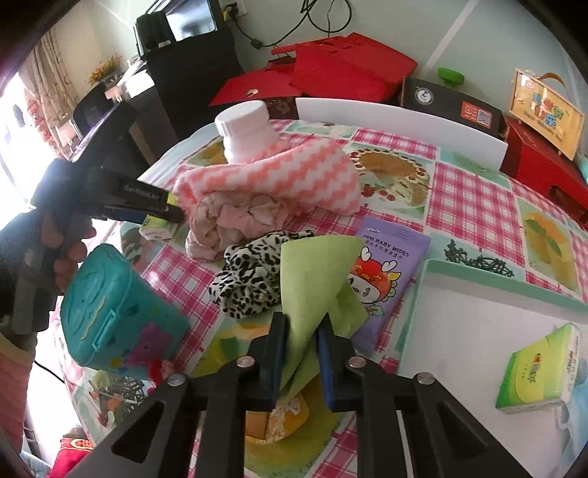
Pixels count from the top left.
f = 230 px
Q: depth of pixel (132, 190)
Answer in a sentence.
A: Pixel (132, 190) is at a depth of 13.7 centimetres.
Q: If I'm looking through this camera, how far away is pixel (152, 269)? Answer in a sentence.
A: The camera is separated from pixel (152, 269) by 20.9 centimetres.
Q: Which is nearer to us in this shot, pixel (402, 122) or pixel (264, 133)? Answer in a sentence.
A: In the comparison between pixel (402, 122) and pixel (264, 133), the closer to the camera is pixel (264, 133).
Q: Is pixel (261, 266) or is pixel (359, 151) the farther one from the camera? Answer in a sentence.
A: Between pixel (261, 266) and pixel (359, 151), the more distant from the lens is pixel (359, 151).
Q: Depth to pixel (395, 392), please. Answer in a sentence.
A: The distance from the camera to pixel (395, 392) is 6.3 centimetres.
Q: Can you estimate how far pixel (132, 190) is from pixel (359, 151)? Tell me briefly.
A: Straight-line distance, pixel (359, 151) to pixel (132, 190): 25.7 centimetres.
